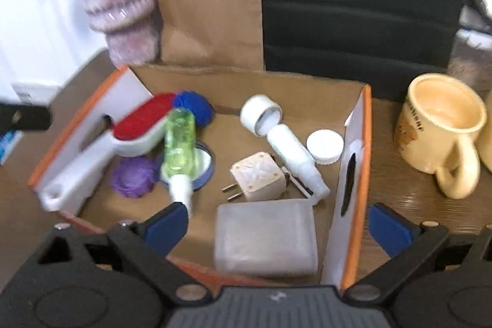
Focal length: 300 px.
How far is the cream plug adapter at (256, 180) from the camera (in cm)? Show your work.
Real size: about 4.4 cm
Edge pixels: (240, 189), (280, 168)
Size in pixels = sqrt((280 - 240)^2 + (189 - 168)^2) = 45 px
Distance = focal length * real size / size in pixels = 300 * 4.4 / 45 = 29.3 cm
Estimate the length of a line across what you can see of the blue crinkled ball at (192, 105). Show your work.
Real size: about 5.7 cm
Edge pixels: (178, 93), (211, 121)
Size in pixels = sqrt((211 - 178)^2 + (121 - 93)^2) = 43 px
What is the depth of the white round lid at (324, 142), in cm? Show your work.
Real size: about 4.3 cm
Edge pixels: (316, 130), (336, 161)
Size in pixels = sqrt((336 - 316)^2 + (161 - 130)^2) = 37 px
Distance = focal length * real size / size in pixels = 300 * 4.3 / 37 = 34.9 cm
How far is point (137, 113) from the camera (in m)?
0.337
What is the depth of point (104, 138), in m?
0.294
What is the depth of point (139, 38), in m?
0.472
